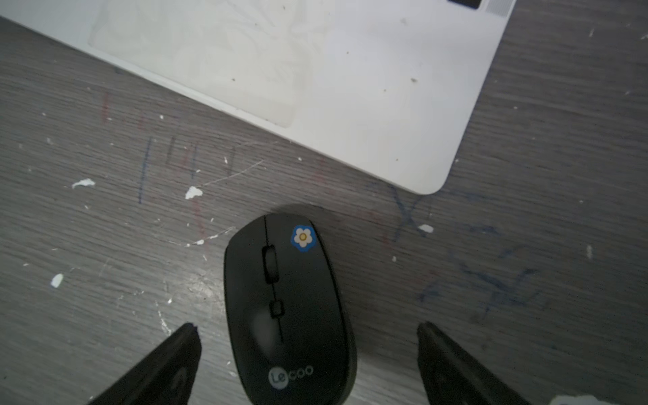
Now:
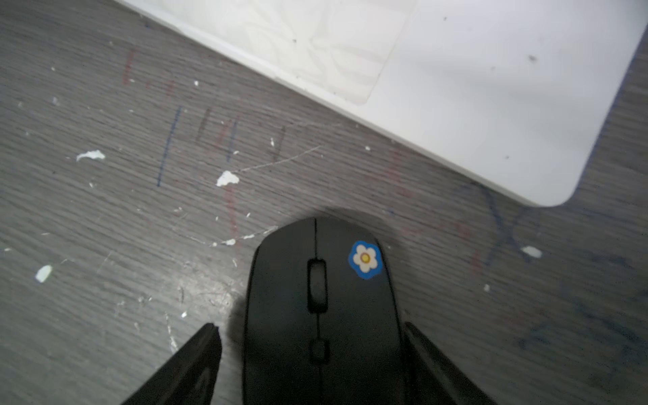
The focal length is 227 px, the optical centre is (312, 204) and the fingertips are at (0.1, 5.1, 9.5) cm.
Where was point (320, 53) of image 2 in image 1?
[253, 88]
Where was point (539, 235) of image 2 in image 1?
[431, 215]
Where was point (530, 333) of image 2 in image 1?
[427, 289]
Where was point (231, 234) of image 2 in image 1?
[200, 236]
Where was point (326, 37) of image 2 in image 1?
[257, 76]
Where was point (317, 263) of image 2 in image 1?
[269, 248]
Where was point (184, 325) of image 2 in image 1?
[171, 309]
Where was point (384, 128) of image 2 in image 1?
[306, 145]
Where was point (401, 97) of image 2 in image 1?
[317, 119]
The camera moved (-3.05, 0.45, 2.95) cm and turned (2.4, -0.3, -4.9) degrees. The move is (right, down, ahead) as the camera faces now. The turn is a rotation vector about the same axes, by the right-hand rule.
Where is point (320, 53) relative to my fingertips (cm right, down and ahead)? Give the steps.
In image 1: (253, 88)
Lens distortion: small
Without the rotation = (253, 88) rotated by (-2.4, 0.3, 4.9) degrees = (265, 95)
Disparity in x = 265 - 320 = -55 px
Pixels from centre = 265 - 312 = -47 px
Depth = (focal length × move right - pixels from centre × move ahead) / disparity = (227 × (-3.05) - (-47) × 2.95) / (-55) = (-692.35 - (-138.65)) / (-55) = -553.7 / (-55) = 10.1 cm
Right of the camera ≈ 0.4 cm
Down from the camera ≈ -6.3 cm
Offset = (right, down, depth) - fingertips = (0.4, -6.3, 10.1) - (0.1, 5.1, 9.5) = (0.3, -11.4, 0.6) cm
Would the fingertips close on that exact spot? no
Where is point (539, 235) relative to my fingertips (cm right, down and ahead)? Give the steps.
In image 1: (431, 215)
Lens distortion: small
Without the rotation = (431, 215) rotated by (-2.4, 0.3, 4.9) degrees = (431, 235)
Disparity in x = 431 - 539 = -108 px
Pixels from centre = 431 - 312 = 119 px
Depth = (focal length × move right - pixels from centre × move ahead) / disparity = (227 × (-3.05) - 119 × 2.95) / (-108) = (-692.35 - 351.05) / (-108) = -1043.4 / (-108) = 9.7 cm
Right of the camera = (x - centre x) × depth / focal length = (539 - 312) × 9.7 / 227 = 9.7 cm
Down from the camera = (y - centre y) × depth / focal length = (235 - 204) × 9.7 / 227 = 1.3 cm
Offset = (right, down, depth) - fingertips = (9.7, 1.3, 9.7) - (0.1, 5.1, 9.5) = (9.6, -3.8, 0.2) cm
Would the fingertips close on that exact spot? no
